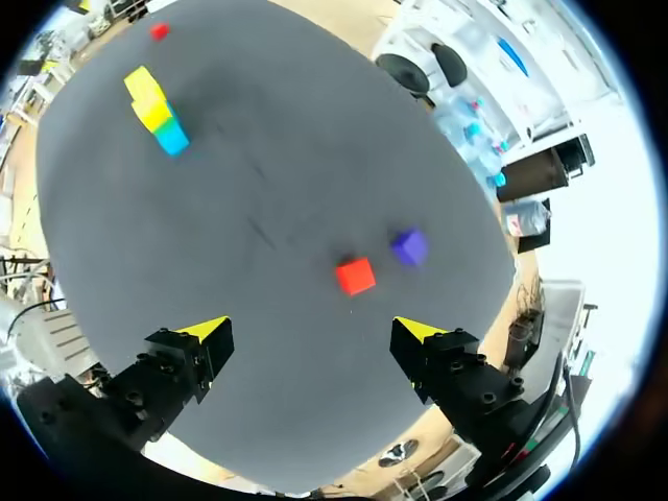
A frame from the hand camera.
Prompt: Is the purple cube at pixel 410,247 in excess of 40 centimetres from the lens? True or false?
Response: false

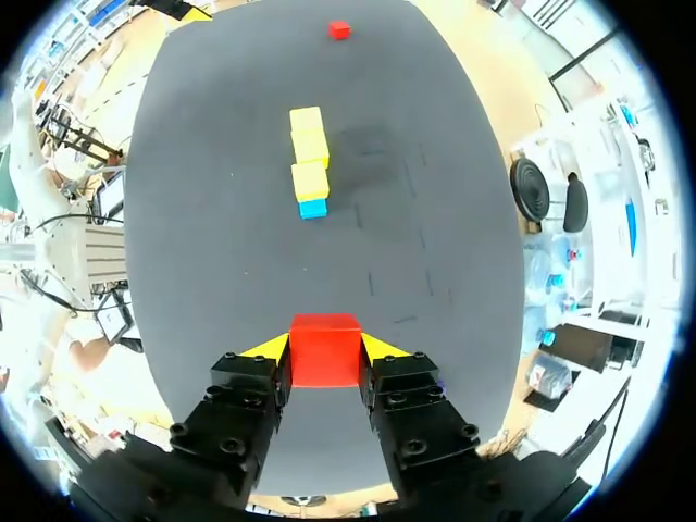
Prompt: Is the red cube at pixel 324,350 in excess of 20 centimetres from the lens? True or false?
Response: false

